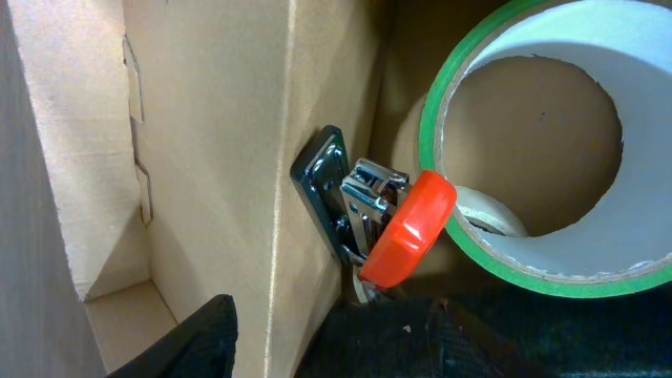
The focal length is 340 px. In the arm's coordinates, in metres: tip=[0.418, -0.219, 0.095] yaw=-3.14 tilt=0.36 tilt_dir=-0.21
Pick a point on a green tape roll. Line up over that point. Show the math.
Green tape roll: at (643, 277)
Where the gripper would land: (399, 189)
Error right in the picture ≈ 0.080 m
Error up in the picture ≈ 0.010 m, after correcting for the viewing angle (in raw pixels, the point is below the landing spot)
Picture right, in the arm's axes = (cos(yaw), sin(yaw)) = (cos(-3.14), sin(-3.14)) = (-1.000, -0.002)
Picture up, in the arm's axes = (-sin(yaw), cos(yaw)) = (0.002, -1.000)
Move = error right × picture right + error up × picture up = 0.080 × (-1.000, -0.002) + 0.010 × (0.002, -1.000) = (-0.080, -0.010) m
Target = tip + move = (0.418, -0.219) + (-0.080, -0.010) = (0.338, -0.229) m
Length of the move = √((-0.080)² + (-0.010)²) = 0.081 m
Lined up already (within 0.02 m)? 0.081 ≥ 0.02, so no
